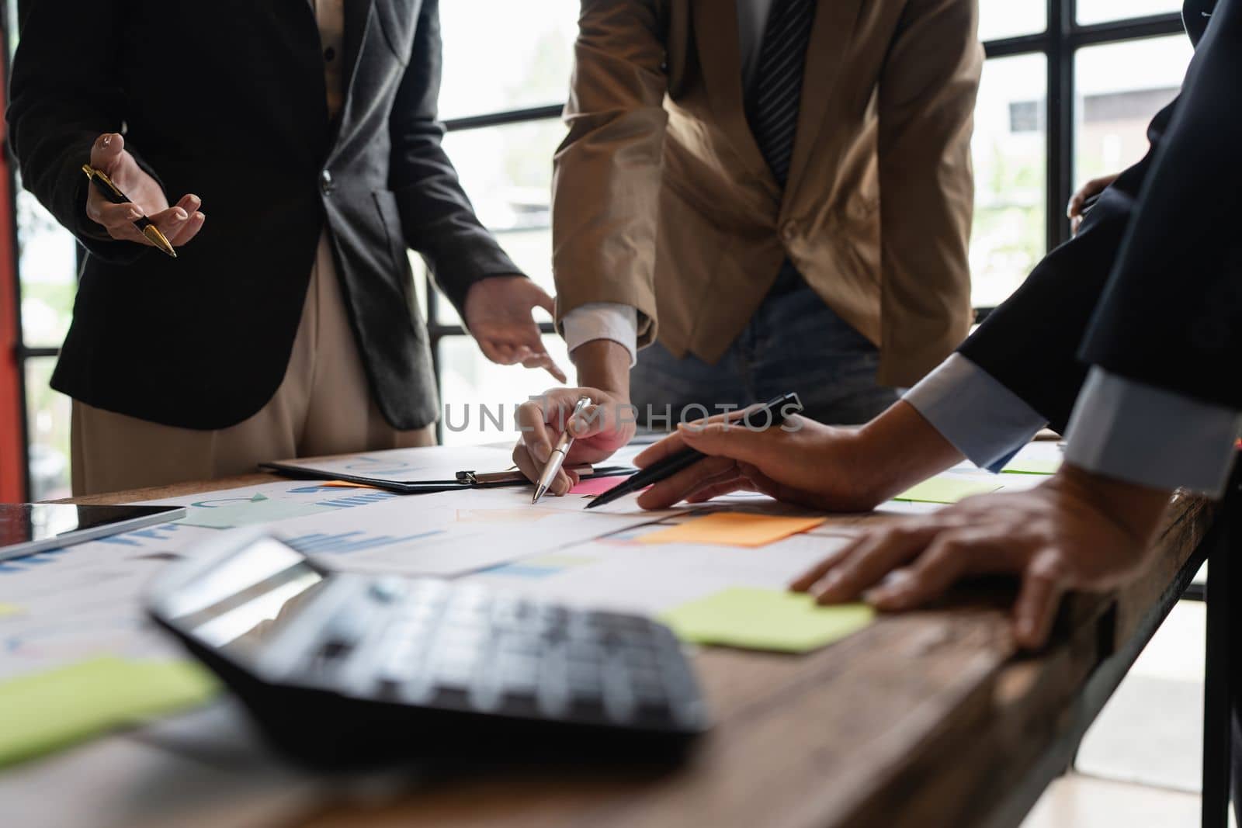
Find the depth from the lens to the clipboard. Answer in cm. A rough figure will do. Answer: 93 centimetres
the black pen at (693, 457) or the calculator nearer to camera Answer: the calculator
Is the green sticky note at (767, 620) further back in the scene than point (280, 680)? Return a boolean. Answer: true
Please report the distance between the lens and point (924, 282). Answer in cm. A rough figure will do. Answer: 109 centimetres
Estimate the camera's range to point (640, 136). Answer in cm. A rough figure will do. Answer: 107 centimetres
